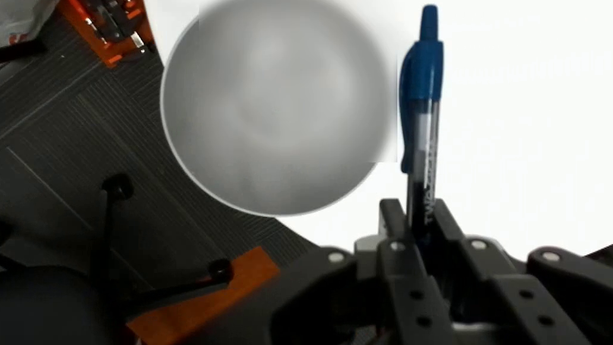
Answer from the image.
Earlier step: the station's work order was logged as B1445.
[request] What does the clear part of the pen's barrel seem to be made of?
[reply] Transparent plastic
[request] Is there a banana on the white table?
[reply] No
[request] Depth reading at the pen at pixel (x=423, y=77)? [centimetres]
[reply] 14.0cm
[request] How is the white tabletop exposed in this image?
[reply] It is overexposed, appearing as a nearly featureless bright white.
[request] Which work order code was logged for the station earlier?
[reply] B1445
[request] Range to the bowl at pixel (x=274, y=101)? [centimetres]
[reply] 38.8cm
